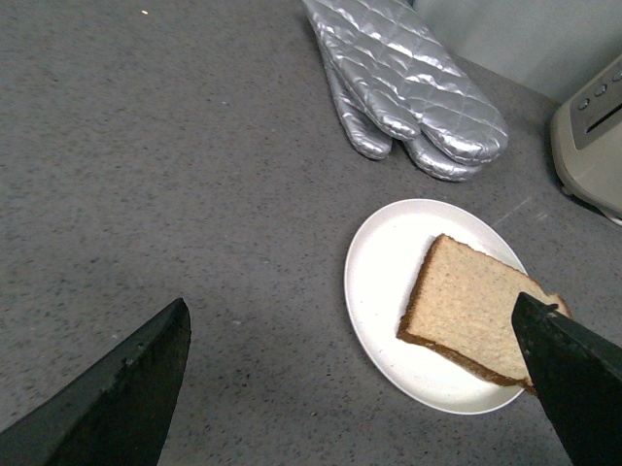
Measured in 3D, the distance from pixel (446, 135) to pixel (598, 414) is 35.2 cm.
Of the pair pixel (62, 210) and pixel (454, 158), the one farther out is pixel (454, 158).
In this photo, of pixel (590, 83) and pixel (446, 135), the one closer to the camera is pixel (446, 135).
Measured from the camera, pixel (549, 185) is 46.3 cm away.
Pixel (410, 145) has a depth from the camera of 40.7 cm.
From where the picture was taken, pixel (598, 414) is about 7.4 cm away.
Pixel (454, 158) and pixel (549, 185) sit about 15.6 cm from each other.
